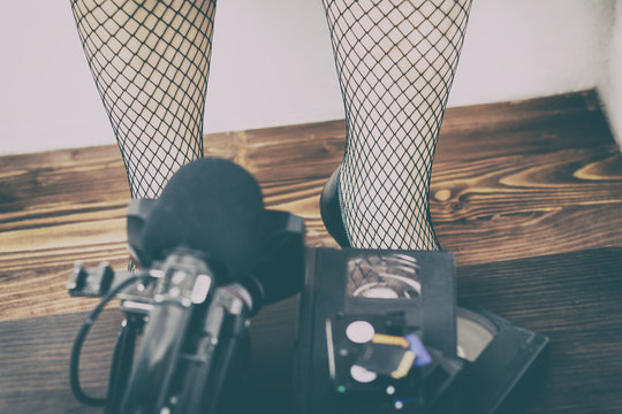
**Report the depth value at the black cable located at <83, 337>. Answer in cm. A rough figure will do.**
49 centimetres

